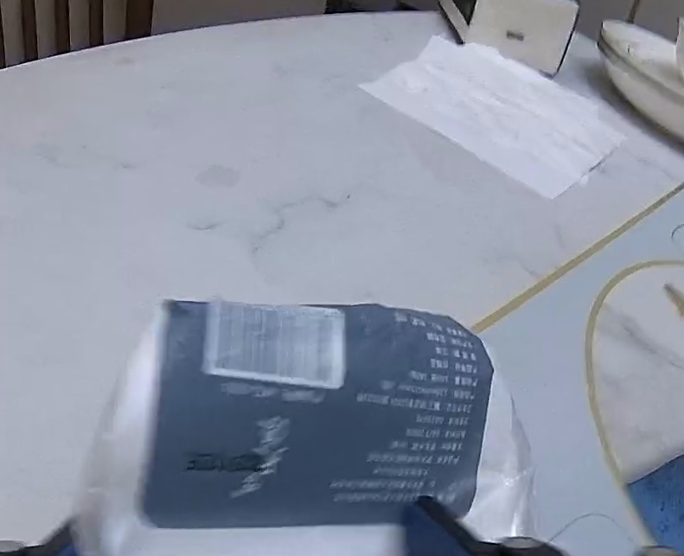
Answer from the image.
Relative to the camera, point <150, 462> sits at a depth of 4.4in.
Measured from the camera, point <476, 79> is 17.6in away.
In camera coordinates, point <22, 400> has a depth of 7.2in.
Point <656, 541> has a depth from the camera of 7.6in.
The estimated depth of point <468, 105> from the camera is 16.2in.
